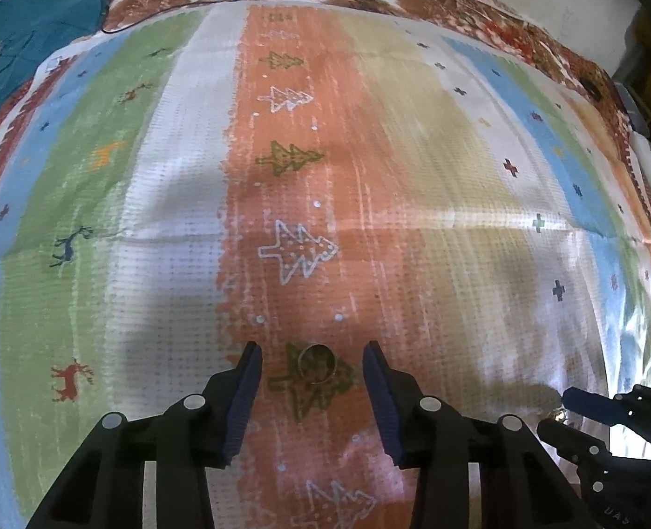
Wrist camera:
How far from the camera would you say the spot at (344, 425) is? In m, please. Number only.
0.120
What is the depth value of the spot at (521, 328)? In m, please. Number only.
0.152
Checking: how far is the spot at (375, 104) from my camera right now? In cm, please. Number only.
21.0
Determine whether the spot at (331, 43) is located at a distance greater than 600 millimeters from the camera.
nope
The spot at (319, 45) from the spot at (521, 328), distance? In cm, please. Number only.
32.0
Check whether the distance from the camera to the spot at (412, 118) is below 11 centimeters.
nope
